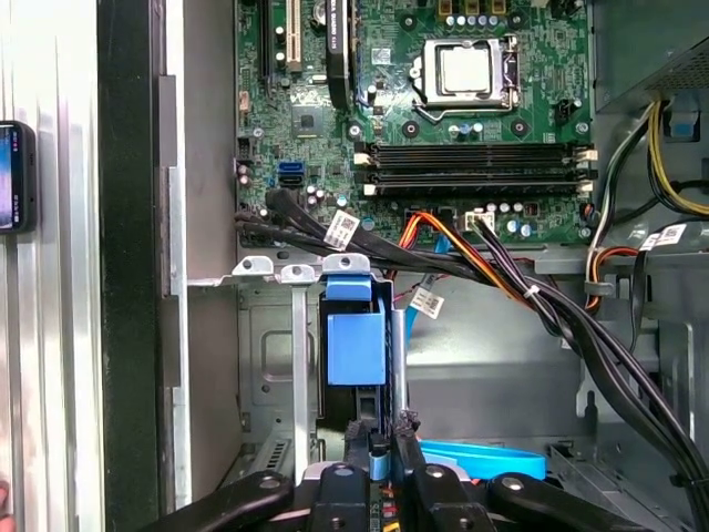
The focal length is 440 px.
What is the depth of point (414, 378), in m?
0.318
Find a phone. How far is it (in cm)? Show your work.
Location: (18, 143)
Edge pixels: (18, 122), (18, 232)
Span in pixels = 232 − 122 = 110 px
Real span ≈ 7.8 cm
Distance from the camera = focal length × real span / span in pixels = 440 × 7.8 / 110 = 31.2 cm
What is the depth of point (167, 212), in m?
0.150
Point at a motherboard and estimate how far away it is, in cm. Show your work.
Location: (388, 110)
Edge pixels: (237, 122), (591, 122)
Span in pixels = 591 − 237 = 354 px
Real span ≈ 24.5 cm
Distance from the camera = focal length × real span / span in pixels = 440 × 24.5 / 354 = 30.5 cm
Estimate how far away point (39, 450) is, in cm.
32.1
